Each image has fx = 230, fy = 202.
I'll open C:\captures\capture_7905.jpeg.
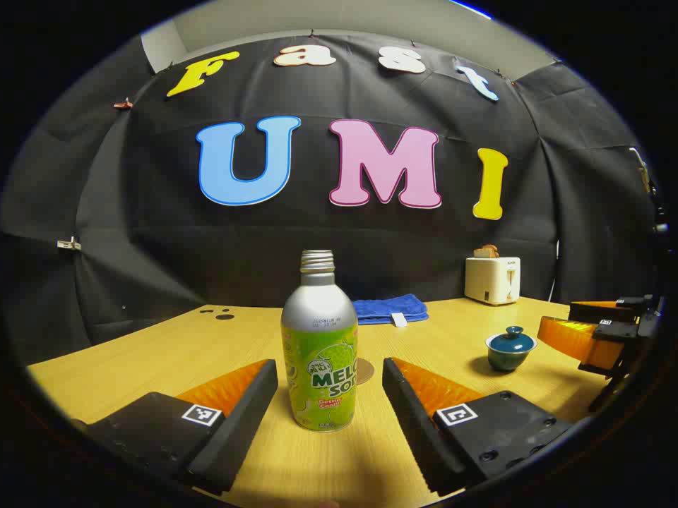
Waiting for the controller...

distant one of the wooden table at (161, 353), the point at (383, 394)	The wooden table at (161, 353)
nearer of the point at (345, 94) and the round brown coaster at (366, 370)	The round brown coaster at (366, 370)
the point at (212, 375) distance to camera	23.0cm
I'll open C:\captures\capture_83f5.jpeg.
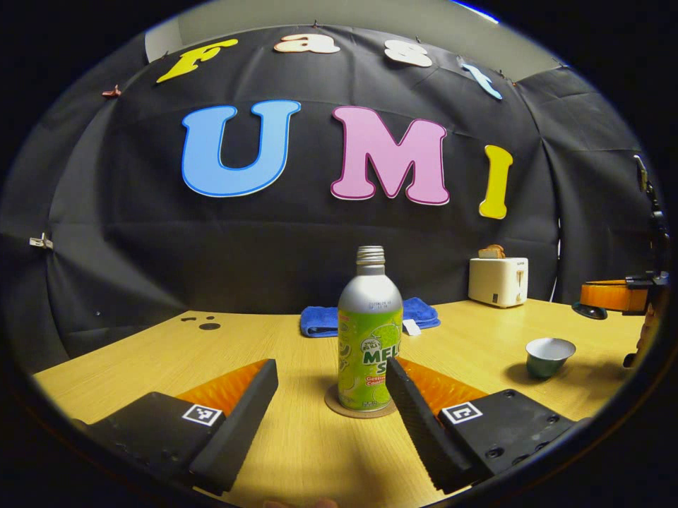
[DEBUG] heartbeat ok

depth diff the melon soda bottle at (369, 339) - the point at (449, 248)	-41.9cm
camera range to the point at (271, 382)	11.8cm
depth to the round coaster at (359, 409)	16.2cm
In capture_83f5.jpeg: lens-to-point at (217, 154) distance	42.4cm
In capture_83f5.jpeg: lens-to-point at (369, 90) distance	44.9cm
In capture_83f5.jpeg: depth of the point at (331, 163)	47.6cm
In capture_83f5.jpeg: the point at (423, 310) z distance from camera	47.8cm
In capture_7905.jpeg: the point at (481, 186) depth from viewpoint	59.0cm
